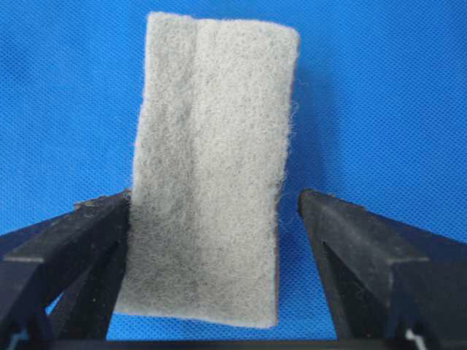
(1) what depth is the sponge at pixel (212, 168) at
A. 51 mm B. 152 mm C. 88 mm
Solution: B
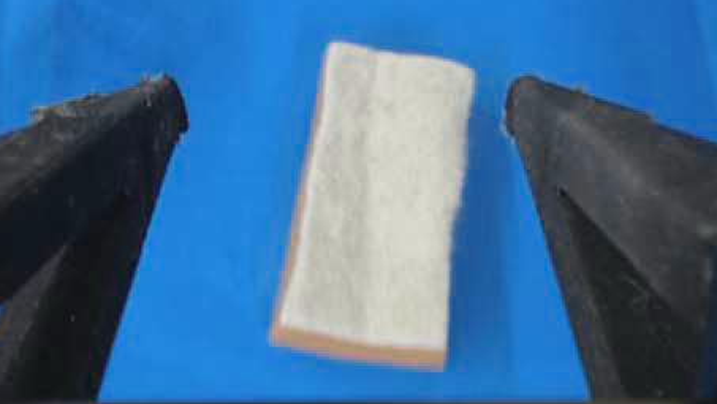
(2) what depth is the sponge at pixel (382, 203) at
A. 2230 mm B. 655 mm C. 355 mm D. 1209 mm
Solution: C
